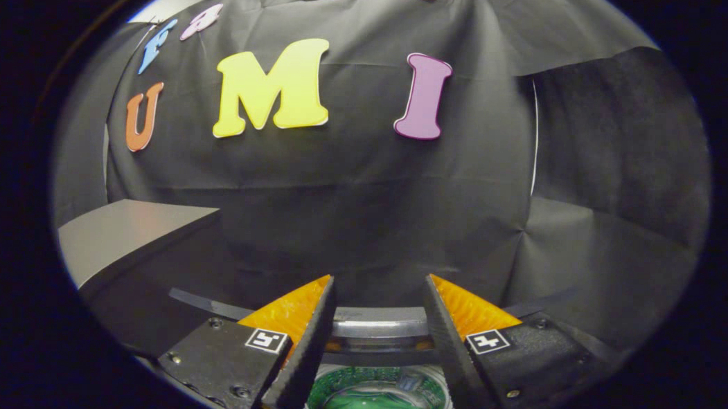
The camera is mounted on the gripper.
> Which of the surface at <373, 143> and the surface at <420, 232> is the camera farther from?
The surface at <420, 232>
> Please give distance of the surface at <332, 62> from the surface at <289, 107>.
7.2 inches
> Would you say the surface at <332, 62> lies more than 34 inches from where the camera is?
No
> Distance from the surface at <420, 232> to the surface at <373, 143>?
14.0 inches
> In this picture, how far from the camera is the surface at <453, 97>?
21.8 inches
> What distance separates the surface at <453, 97> from the surface at <381, 88>?
8.8 inches
> How far away from the viewer does the surface at <381, 88> sit?
20.6 inches
